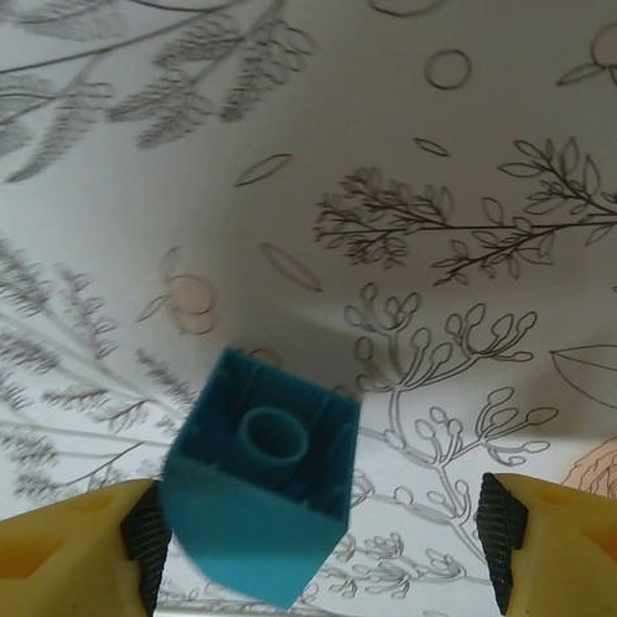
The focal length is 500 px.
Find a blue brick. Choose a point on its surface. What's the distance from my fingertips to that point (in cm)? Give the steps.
Where the fingertips would meet: at (323, 499), depth ≈ 9.3 cm
Blue brick: at (257, 472), depth ≈ 8.6 cm
Forward = object depth − fingertip depth = 8.6 − 9.3 = -0.7 cm
Right of the fingertips ≈ -1.1 cm
Down from the fingertips ≈ -0.7 cm
Straight-line distance = √(forward² + right² + down²) = √((-0.7)² + (-1.1)² + (-0.7)²) = 1.5 cm
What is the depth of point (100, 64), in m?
0.081
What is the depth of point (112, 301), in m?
0.103
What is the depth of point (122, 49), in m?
0.080
